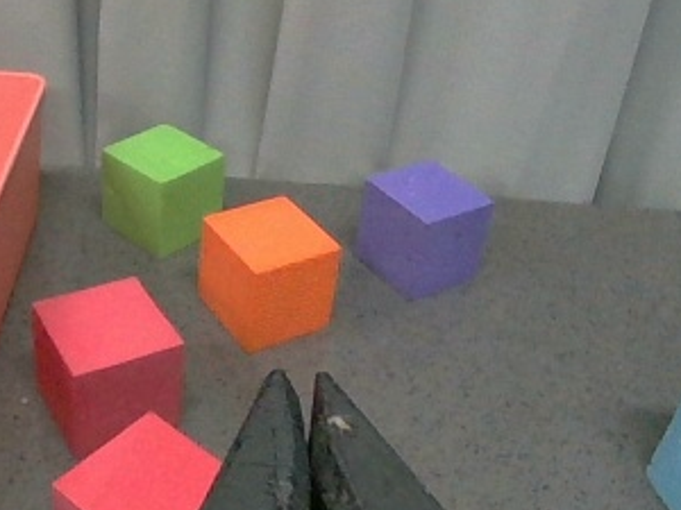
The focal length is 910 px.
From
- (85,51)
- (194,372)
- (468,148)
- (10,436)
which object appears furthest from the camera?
(468,148)

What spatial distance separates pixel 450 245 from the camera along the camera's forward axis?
1.954ft

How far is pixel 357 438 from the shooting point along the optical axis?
0.09m

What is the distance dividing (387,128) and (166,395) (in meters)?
0.31

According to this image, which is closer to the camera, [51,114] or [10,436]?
[10,436]

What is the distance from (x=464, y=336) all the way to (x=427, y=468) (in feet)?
0.40

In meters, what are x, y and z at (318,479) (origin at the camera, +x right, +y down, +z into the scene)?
(-0.002, 0.021, 0.084)

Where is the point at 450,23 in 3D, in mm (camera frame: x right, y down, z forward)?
(76, -164, 656)

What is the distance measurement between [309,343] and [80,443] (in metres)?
0.16

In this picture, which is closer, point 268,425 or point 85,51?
point 268,425

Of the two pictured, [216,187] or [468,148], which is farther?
[468,148]

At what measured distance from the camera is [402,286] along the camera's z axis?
1.986 feet

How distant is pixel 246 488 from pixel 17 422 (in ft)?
1.37

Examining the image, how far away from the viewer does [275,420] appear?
0.291ft

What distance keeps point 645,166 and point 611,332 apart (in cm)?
19.2

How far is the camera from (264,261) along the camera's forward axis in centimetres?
50.7

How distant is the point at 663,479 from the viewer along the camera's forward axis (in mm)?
487

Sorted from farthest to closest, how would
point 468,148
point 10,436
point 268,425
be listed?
point 468,148 > point 10,436 > point 268,425

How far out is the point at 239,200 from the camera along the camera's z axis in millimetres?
678

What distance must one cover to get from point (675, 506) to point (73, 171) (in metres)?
0.46

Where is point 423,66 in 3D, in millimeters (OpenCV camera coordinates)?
(58, -137, 673)

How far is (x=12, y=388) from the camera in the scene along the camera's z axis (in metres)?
0.48

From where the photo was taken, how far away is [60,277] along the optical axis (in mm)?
568
